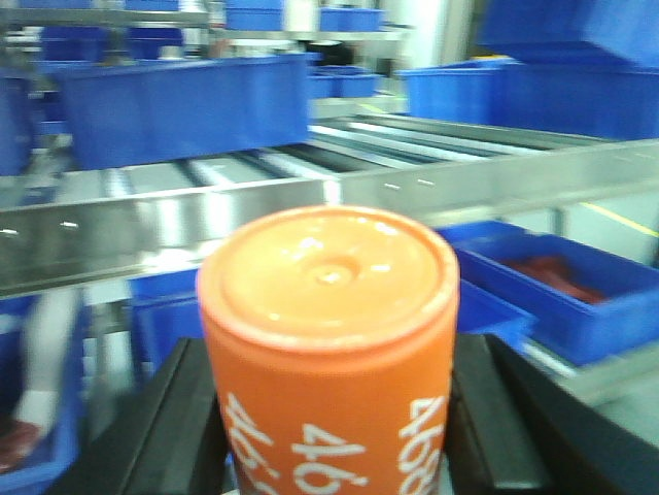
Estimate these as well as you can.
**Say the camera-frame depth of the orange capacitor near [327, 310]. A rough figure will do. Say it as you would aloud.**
eight centimetres

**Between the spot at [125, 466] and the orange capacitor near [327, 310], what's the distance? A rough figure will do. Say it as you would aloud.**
four centimetres

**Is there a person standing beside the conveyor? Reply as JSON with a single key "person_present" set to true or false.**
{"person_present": false}

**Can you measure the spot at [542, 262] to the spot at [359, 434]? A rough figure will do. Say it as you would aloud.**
two hundred eight centimetres

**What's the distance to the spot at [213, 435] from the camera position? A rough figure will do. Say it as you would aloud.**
nine centimetres

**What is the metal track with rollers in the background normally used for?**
Moving bins or goods along

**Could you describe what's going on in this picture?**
A gripper is holding an orange cylindrical object with a rounded rim and pale lettering on its side. Behind it, out of focus, is a metal roller conveyor with many blue bins on, below and behind it. It looks like an industrial or warehouse workspace.

